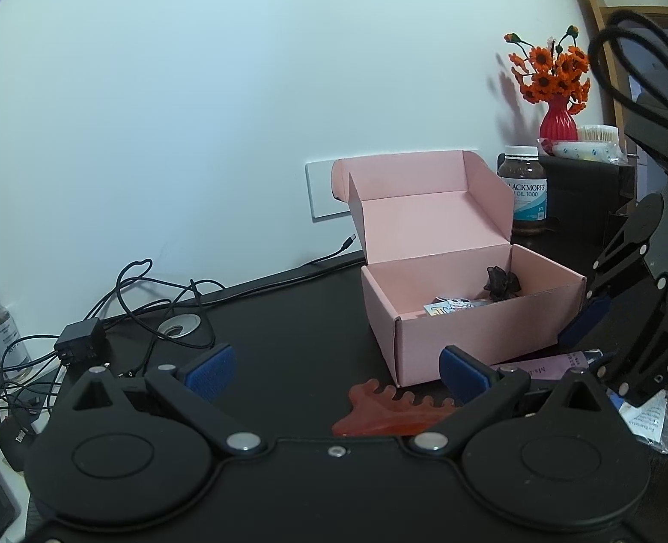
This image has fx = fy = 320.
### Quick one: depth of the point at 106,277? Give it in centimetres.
38.9 centimetres

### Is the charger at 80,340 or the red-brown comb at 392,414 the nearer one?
The red-brown comb

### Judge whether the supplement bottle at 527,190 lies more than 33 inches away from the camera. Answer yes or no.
No

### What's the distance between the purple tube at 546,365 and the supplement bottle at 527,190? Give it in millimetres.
395 millimetres

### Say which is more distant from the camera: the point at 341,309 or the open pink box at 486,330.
The point at 341,309

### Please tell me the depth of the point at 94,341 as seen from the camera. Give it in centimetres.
29.0 centimetres

